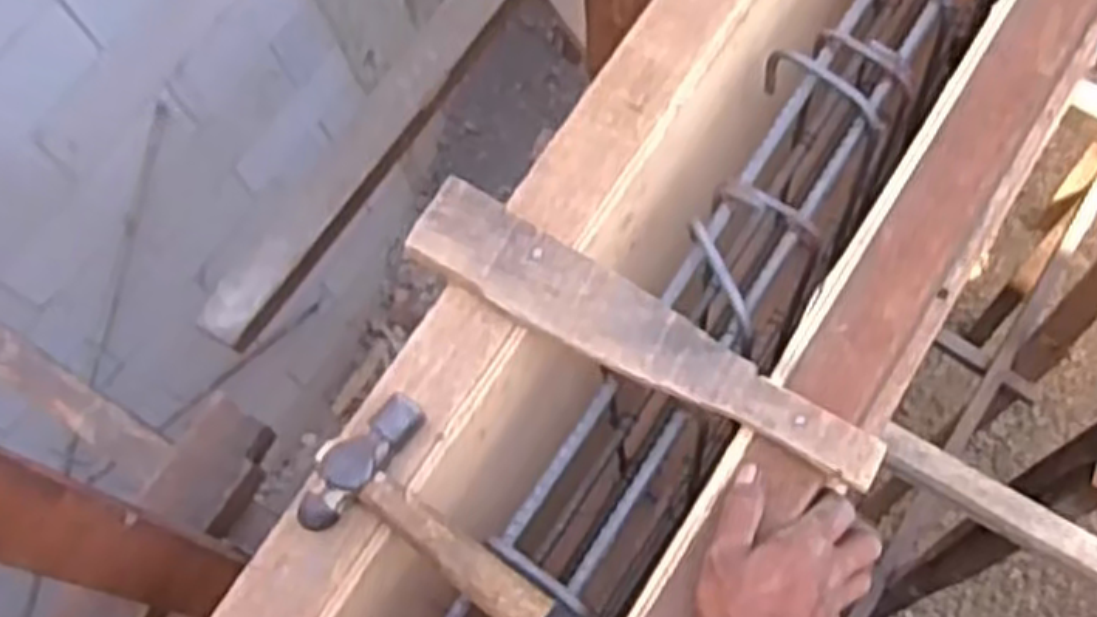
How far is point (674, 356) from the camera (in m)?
0.675
